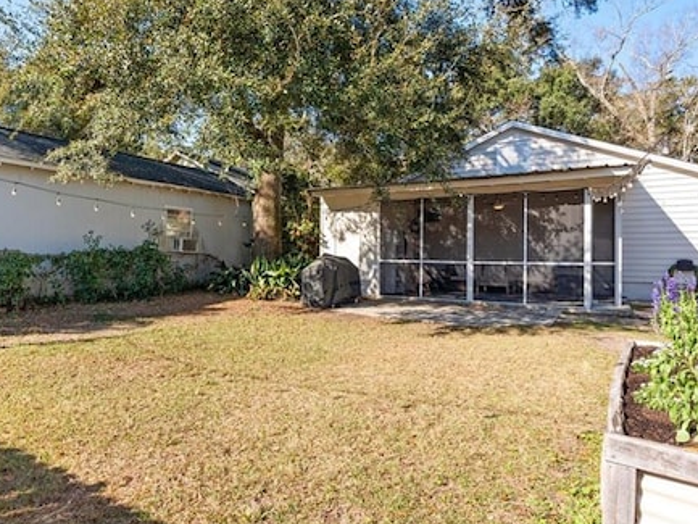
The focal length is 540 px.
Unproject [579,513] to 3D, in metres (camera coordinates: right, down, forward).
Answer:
(1.25, 1.38, 3.14)

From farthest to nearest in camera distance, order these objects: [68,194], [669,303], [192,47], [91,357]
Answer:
[68,194] → [192,47] → [91,357] → [669,303]

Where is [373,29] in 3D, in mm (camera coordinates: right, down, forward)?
(367, -3789, 8800)

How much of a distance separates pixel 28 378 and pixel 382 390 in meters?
3.60

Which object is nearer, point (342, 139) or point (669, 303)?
point (669, 303)

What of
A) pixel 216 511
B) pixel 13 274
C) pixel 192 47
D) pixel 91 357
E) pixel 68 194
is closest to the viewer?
pixel 216 511

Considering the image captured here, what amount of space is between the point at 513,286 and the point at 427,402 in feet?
33.2

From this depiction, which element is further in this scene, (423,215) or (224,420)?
(423,215)

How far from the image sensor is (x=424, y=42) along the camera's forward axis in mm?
8490

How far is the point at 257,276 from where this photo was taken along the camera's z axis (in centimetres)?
1245

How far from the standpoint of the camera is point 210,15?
7.67 m

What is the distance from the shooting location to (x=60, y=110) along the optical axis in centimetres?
943

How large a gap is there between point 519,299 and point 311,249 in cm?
587

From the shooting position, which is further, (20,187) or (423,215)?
(423,215)

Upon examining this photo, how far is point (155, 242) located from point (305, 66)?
7057 millimetres

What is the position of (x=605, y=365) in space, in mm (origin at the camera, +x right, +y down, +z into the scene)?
(2972, 1208, 6735)

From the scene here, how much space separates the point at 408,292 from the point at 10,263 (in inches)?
358

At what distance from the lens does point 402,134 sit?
881 centimetres

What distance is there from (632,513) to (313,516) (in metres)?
1.51

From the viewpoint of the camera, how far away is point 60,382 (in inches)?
200

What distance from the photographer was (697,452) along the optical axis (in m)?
2.25

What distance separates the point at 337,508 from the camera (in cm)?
303

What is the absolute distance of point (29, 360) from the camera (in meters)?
5.87
